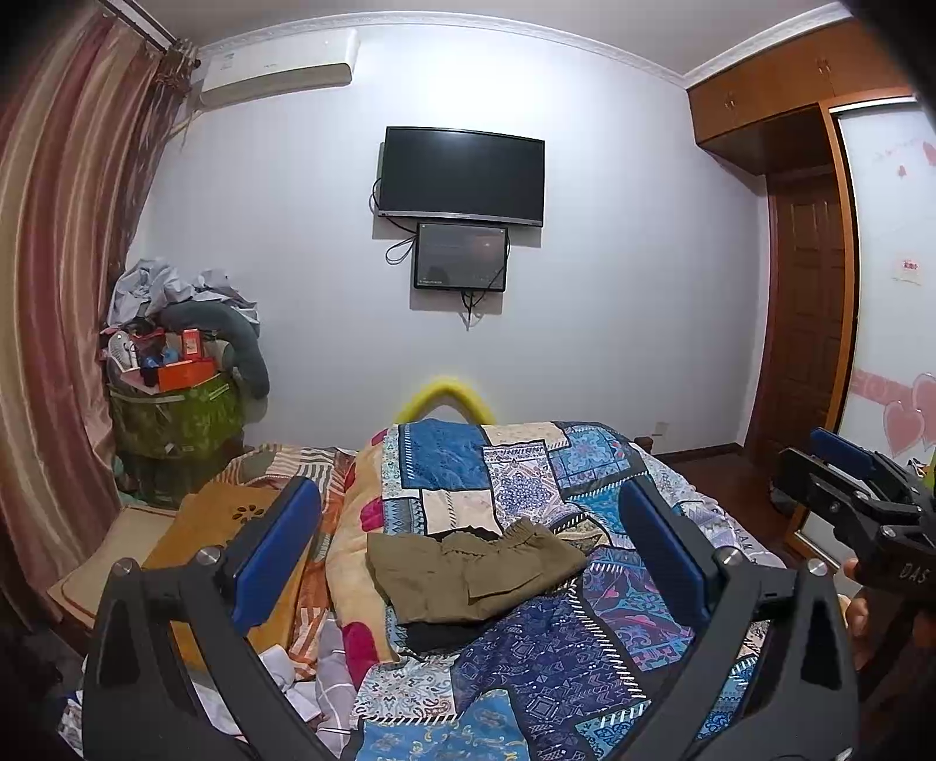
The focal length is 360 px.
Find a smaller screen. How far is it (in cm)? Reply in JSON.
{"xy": [461, 256], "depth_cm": 146.4}
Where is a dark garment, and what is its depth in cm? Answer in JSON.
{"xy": [436, 636], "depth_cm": 40.9}
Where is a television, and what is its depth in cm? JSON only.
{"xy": [463, 176], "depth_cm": 137.5}
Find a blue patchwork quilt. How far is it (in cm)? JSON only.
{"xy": [527, 662], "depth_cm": 31.3}
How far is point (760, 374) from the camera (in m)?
1.886
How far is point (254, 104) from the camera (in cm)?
117.2
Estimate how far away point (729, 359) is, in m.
1.919
